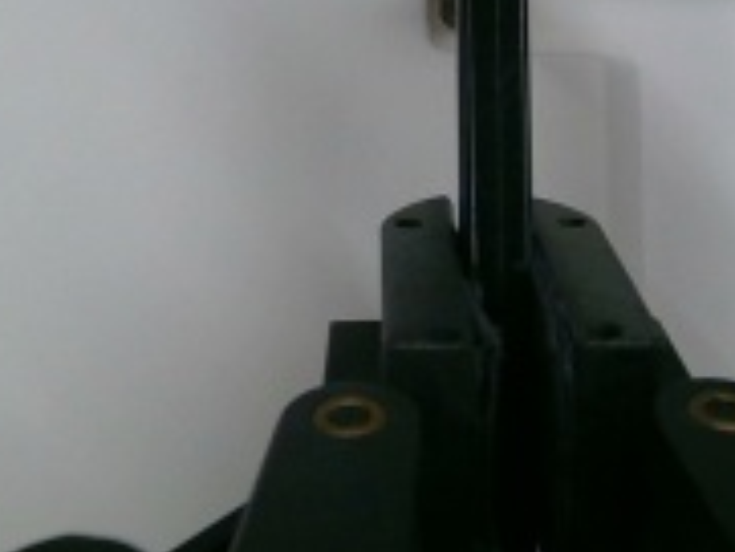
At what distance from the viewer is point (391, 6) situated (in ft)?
0.40

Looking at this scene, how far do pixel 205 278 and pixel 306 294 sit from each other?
0.01 m

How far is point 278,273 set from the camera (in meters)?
0.12

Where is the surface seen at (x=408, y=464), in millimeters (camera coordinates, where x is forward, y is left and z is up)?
(65, -3, -14)

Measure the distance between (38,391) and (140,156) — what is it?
0.107 feet

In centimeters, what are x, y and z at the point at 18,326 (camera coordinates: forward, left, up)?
(11.4, 4.4, -0.6)

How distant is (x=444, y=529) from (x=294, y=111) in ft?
0.21

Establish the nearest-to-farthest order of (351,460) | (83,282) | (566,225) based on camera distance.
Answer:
1. (351,460)
2. (566,225)
3. (83,282)

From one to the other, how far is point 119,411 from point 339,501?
6.2cm

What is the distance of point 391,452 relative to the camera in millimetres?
67

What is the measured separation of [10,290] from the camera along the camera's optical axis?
0.374ft

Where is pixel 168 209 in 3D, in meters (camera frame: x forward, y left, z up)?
(0.117, 0.026, 0.009)

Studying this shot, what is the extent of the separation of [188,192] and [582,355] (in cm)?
6.3

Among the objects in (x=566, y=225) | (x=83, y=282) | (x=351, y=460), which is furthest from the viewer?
(x=83, y=282)

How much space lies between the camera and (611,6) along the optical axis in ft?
0.43

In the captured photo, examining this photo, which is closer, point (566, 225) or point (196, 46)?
point (566, 225)

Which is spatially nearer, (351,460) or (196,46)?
(351,460)

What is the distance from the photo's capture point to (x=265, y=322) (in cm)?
11.9

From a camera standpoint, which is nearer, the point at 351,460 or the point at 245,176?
the point at 351,460

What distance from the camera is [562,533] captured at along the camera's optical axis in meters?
0.07

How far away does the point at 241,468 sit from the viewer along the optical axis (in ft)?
0.39

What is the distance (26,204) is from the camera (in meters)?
0.11

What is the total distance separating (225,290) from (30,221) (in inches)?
1.03
